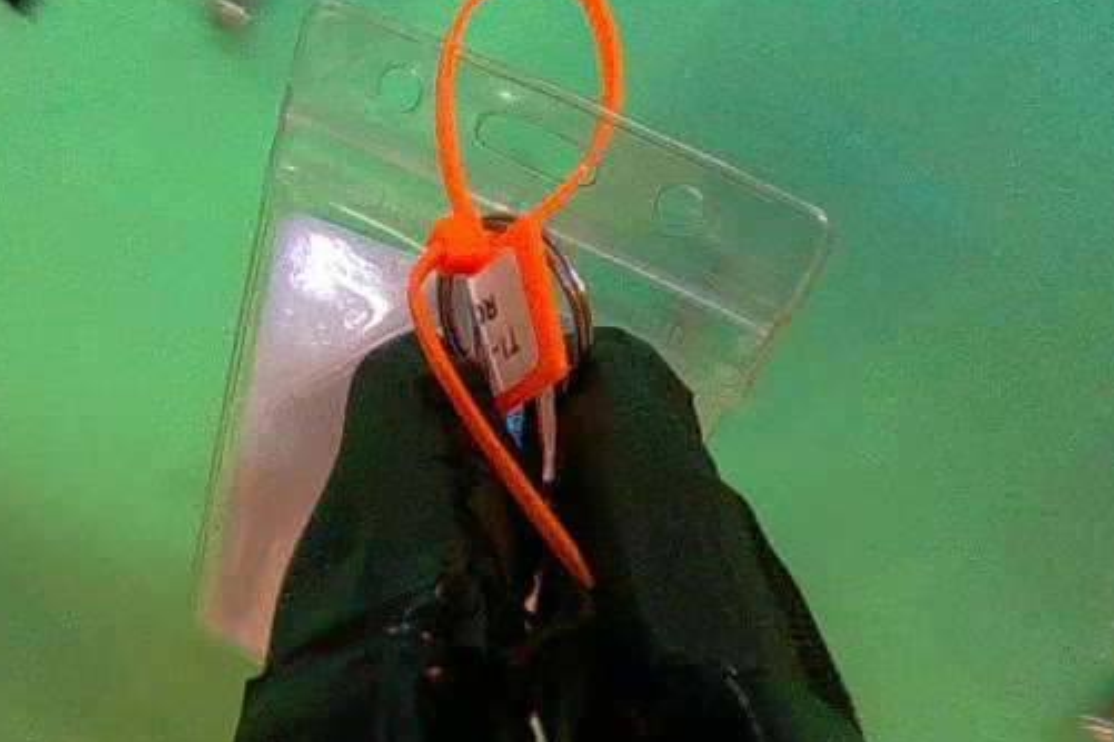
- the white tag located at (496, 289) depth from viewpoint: 0.08 metres
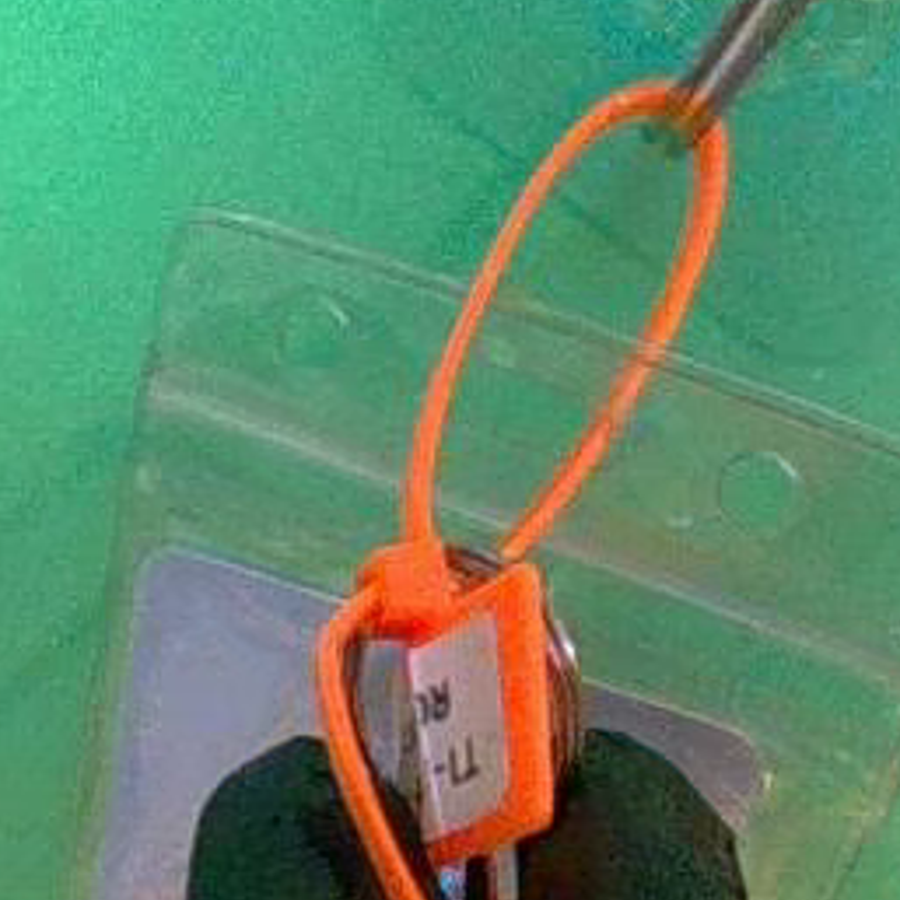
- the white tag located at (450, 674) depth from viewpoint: 0.09 metres
